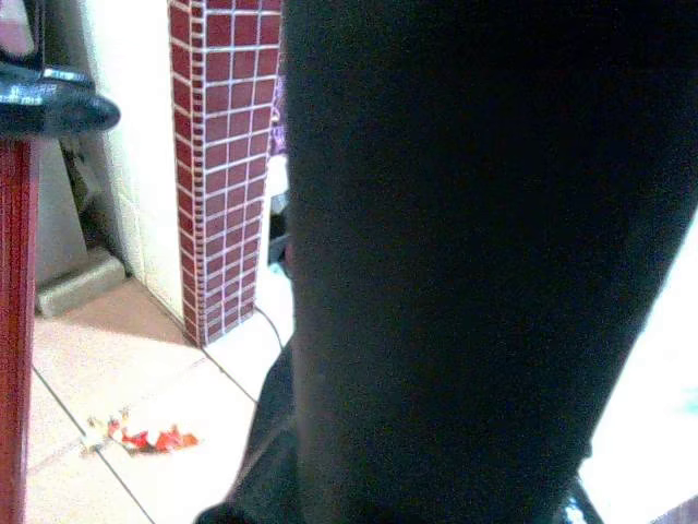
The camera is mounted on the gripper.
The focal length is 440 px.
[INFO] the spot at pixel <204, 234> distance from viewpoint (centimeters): 82.0
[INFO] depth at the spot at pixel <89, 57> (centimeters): 82.9
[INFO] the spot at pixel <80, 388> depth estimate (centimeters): 87.8
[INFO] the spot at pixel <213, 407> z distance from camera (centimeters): 90.2
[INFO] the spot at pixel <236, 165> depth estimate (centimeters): 79.0
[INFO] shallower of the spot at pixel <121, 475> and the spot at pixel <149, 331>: spot at pixel <121, 475>
